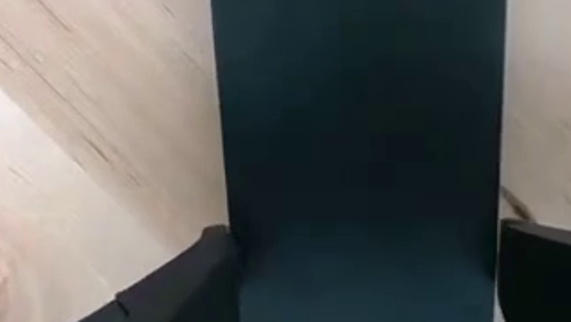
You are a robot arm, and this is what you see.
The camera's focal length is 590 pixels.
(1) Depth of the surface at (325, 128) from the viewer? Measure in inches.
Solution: 3.9 in.
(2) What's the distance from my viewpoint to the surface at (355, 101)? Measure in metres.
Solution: 0.097 m.
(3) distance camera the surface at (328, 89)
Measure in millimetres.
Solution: 97 mm.
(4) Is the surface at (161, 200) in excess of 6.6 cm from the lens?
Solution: Yep.
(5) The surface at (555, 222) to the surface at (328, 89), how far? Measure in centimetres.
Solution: 5.5 cm.
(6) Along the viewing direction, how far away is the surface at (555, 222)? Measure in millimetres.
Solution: 113 mm.
